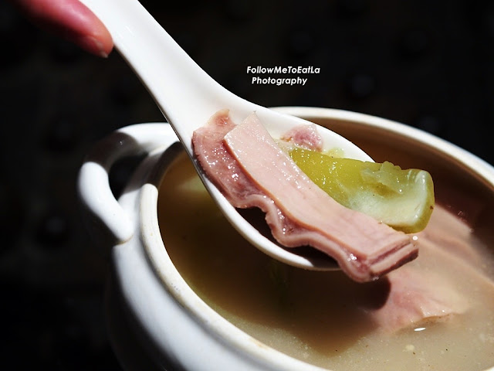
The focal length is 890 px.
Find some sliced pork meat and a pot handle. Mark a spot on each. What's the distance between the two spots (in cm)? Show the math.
Sliced pork meat: at (295, 200), depth ≈ 23.0 cm
Pot handle: at (100, 171), depth ≈ 23.2 cm
Difference across the image ≈ 5.1 cm
Depth difference = 23.2 - 23.0 = 0.2 cm
Distance = √(difference across the image² + depth difference²) = √(5.1² + 0.2²) = 5.1 cm
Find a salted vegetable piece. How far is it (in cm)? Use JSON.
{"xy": [373, 187], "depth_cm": 23.7}
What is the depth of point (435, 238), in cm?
27.3
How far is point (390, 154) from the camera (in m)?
0.272
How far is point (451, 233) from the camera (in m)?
0.275
